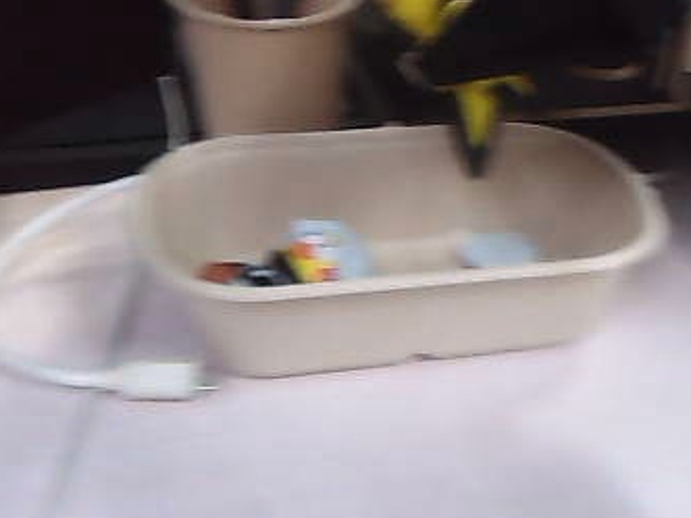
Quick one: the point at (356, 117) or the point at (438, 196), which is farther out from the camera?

The point at (356, 117).

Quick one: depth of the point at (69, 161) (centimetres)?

Roughly 45.2 centimetres.

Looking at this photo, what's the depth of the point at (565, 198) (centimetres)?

Roughly 38.7 centimetres.

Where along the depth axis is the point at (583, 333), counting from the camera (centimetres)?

Roughly 34.2 centimetres.

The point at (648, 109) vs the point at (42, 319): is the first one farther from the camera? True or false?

True.

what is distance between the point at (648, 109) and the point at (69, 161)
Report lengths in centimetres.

Roughly 26.8 centimetres.

